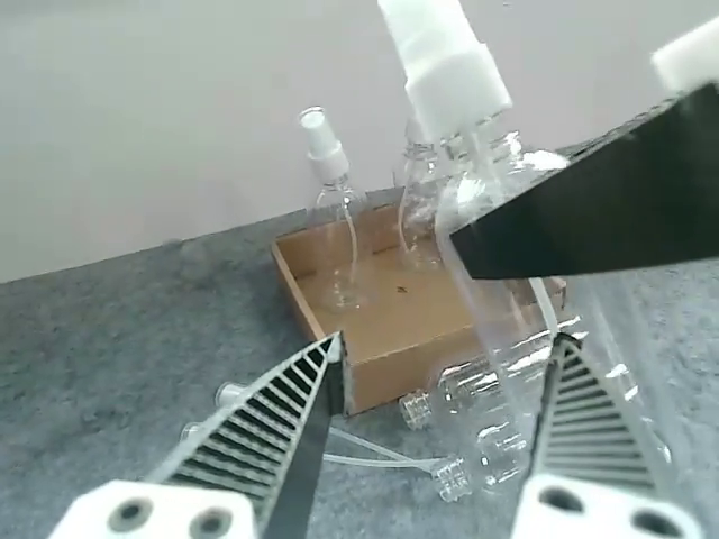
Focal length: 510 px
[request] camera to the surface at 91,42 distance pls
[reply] Somewhere near 38.3 centimeters.
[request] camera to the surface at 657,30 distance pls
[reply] Somewhere near 50.7 centimeters.
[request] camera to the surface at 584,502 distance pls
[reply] Somewhere near 7.3 centimeters.
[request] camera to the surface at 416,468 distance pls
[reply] Somewhere near 27.3 centimeters.
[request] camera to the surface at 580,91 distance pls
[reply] Somewhere near 52.3 centimeters.
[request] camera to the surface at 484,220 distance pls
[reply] Somewhere near 11.5 centimeters.
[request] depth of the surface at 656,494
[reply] Depth: 7.6 centimeters.
